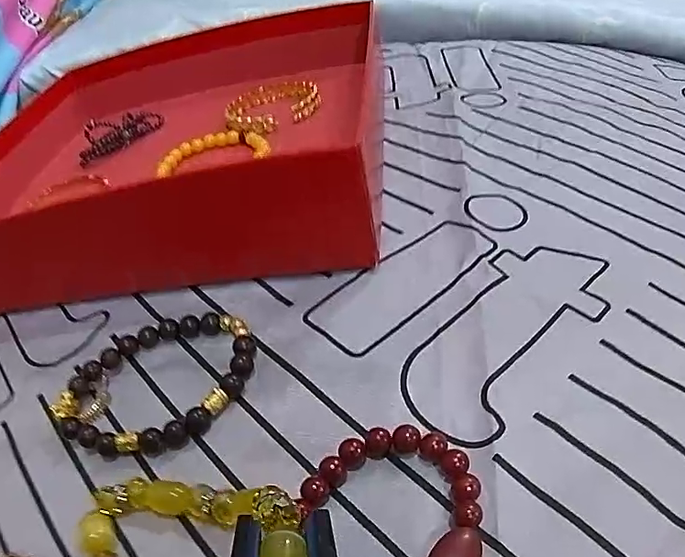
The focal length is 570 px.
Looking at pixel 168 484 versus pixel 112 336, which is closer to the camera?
pixel 168 484

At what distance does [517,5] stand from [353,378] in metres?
0.344

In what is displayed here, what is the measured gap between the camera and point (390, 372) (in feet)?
0.564

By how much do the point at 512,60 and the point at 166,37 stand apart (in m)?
0.286

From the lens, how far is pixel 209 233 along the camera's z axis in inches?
7.78

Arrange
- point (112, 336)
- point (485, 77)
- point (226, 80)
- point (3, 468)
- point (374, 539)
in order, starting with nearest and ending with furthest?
1. point (374, 539)
2. point (3, 468)
3. point (112, 336)
4. point (485, 77)
5. point (226, 80)

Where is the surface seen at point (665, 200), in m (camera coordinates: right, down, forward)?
(0.141, -0.040, 0.220)

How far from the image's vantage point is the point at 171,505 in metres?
0.144

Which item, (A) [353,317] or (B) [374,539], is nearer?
(B) [374,539]

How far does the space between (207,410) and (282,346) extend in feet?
0.113

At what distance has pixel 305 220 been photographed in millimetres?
192

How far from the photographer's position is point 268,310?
0.200 metres

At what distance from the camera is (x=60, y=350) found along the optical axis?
0.675 feet

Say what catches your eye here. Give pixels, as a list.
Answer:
- red bead bracelet (452, 479)
- yellow bead bracelet (152, 543)

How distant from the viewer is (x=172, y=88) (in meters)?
0.399

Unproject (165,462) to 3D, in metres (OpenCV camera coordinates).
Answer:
(-0.053, 0.055, 0.159)

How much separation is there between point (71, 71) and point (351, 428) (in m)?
0.375

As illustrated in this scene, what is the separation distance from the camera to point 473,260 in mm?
205
